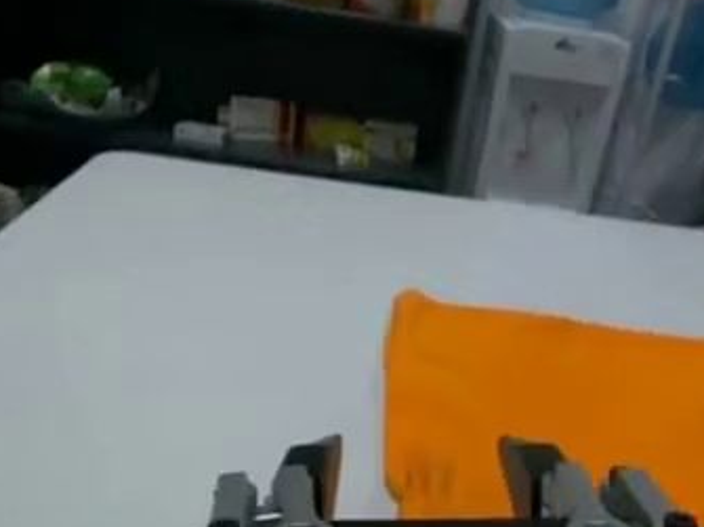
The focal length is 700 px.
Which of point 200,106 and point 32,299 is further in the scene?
point 200,106

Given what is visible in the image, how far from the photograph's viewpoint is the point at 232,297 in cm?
48.7

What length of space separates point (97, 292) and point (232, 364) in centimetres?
12.1

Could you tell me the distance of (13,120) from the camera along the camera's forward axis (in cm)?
182.0

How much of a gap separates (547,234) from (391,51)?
1385 mm

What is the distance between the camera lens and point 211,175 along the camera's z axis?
2.299 ft

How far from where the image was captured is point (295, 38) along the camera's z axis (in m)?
1.938

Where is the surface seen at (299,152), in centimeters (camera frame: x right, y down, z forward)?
(-13.7, -29.5, 188.3)

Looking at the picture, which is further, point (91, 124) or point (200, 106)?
point (200, 106)

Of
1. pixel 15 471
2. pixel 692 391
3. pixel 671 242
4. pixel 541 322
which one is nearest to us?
pixel 15 471

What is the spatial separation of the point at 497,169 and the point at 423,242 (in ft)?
3.742

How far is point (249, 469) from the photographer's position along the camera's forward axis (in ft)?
1.109

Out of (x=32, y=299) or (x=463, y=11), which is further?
(x=463, y=11)

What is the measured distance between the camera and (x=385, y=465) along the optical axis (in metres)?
0.346

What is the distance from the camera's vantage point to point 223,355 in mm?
423

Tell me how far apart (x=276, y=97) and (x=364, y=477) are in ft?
5.822

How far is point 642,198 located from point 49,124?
166.1 cm

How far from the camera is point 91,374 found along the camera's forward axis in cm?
39.3

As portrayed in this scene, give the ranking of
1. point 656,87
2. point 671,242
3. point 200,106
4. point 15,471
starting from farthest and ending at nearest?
point 200,106 → point 656,87 → point 671,242 → point 15,471

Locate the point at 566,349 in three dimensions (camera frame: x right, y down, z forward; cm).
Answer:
(14.8, 5.9, 46.9)

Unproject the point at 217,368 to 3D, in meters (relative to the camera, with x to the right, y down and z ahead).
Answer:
(-0.079, 0.062, 0.411)

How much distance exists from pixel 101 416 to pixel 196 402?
4.8 cm

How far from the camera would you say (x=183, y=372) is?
0.404 m
